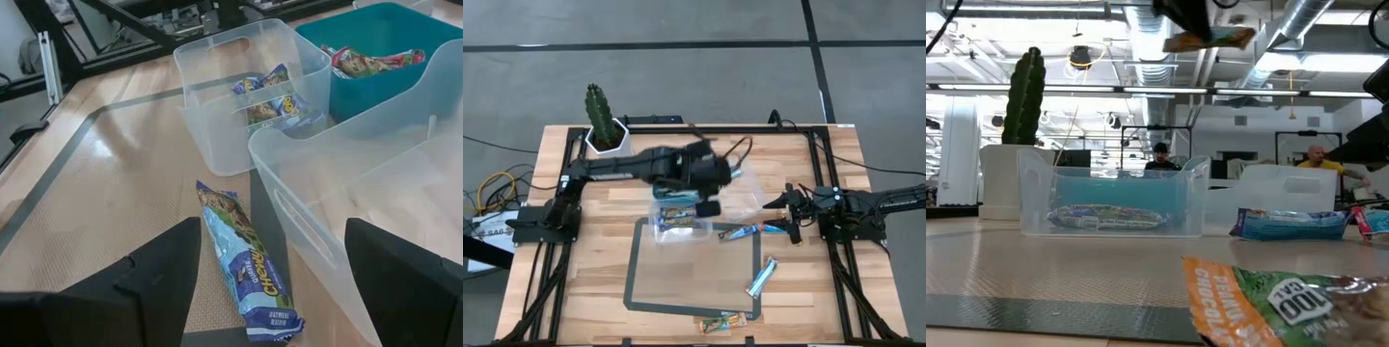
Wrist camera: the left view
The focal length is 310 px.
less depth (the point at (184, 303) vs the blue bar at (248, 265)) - The point at (184, 303)
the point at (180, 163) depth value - 35 cm
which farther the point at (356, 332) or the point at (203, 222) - The point at (203, 222)
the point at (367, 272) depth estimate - 9 cm
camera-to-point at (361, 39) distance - 41 cm
